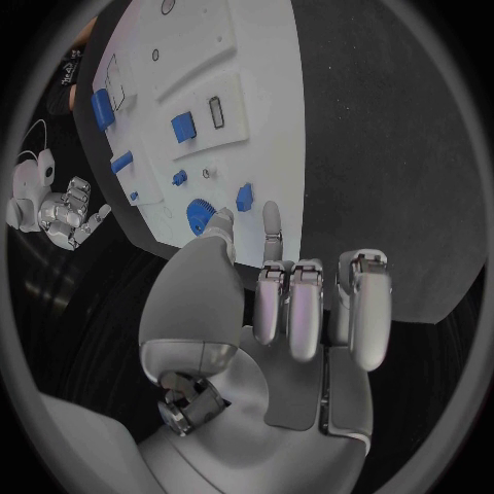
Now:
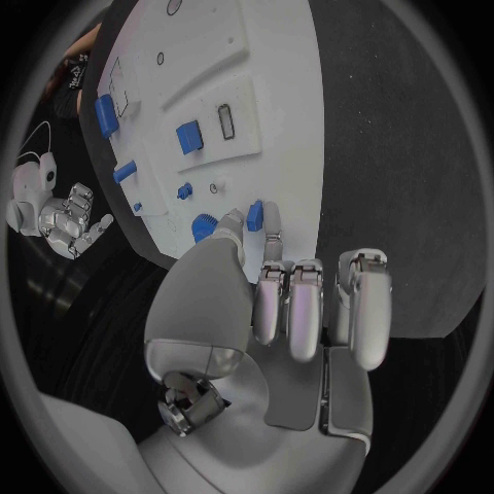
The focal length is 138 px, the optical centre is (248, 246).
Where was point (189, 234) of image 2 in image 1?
[184, 219]
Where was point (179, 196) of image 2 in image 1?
[174, 182]
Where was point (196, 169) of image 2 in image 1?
[189, 156]
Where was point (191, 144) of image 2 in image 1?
[185, 133]
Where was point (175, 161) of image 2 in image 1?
[170, 149]
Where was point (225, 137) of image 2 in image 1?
[216, 126]
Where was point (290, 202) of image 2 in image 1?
[276, 184]
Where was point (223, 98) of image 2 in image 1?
[214, 91]
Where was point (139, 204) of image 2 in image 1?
[135, 193]
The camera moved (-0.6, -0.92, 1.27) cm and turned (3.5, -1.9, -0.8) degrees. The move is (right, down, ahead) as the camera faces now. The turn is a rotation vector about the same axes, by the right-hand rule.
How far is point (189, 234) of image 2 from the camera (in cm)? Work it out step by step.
Same point in image 1: (184, 219)
Lens distortion: small
With the camera's turn undone = (184, 219) rotated by (-3.5, 1.9, 0.8) degrees = (190, 227)
Shift in y = 227 - 234 = -7 px, too small to triangulate
Depth by eye ≈ 22.4 cm
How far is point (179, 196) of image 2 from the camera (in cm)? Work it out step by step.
Same point in image 1: (174, 182)
Lens distortion: too large to triangulate
Depth by eye ≈ 15.5 cm
